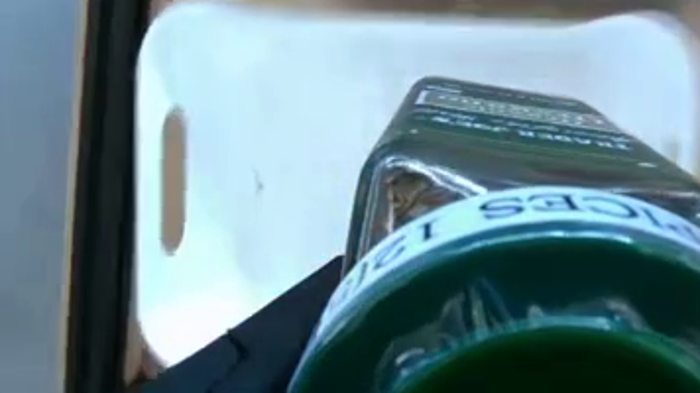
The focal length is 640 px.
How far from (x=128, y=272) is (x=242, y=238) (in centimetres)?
6.5

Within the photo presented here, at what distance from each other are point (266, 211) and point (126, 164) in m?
0.072

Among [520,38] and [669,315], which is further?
[520,38]

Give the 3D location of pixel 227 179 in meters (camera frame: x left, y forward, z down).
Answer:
(0.054, 0.295, -0.008)

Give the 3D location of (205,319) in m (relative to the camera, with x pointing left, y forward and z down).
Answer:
(0.056, 0.261, 0.048)

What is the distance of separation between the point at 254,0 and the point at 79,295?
0.553 feet

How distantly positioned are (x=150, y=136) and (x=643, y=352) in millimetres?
223

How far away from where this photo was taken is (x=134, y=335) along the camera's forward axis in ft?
1.099

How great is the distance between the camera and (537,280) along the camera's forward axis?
0.051 meters

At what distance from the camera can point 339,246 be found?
1.010 feet

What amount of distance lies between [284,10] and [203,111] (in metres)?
0.069

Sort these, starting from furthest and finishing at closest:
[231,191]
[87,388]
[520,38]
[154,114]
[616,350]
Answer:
[87,388], [231,191], [520,38], [154,114], [616,350]

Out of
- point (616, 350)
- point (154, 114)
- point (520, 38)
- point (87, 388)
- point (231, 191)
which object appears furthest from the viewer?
point (87, 388)

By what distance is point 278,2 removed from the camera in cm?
30.3

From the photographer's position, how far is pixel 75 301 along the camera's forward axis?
13.14 inches

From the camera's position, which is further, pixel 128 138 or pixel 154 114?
pixel 128 138

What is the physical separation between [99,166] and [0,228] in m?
0.899

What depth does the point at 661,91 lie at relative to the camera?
0.685ft

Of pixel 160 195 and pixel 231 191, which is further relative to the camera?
pixel 231 191

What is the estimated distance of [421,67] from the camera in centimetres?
28.9

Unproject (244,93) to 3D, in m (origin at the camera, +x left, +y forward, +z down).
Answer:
(0.046, 0.291, -0.046)

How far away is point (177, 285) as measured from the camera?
26.0cm

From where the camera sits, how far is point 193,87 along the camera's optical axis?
0.258 m
